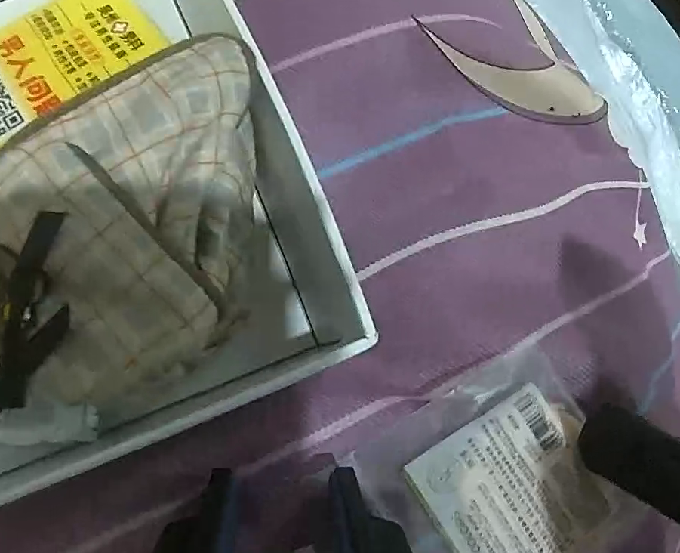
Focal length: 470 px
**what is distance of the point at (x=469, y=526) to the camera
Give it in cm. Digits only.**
11.4

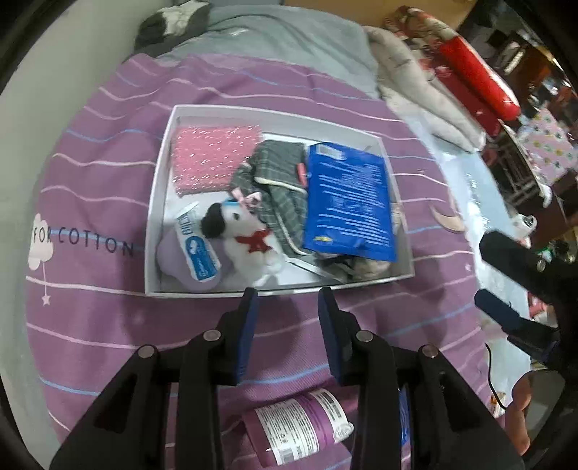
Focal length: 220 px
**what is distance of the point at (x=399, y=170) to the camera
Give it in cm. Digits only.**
28.6

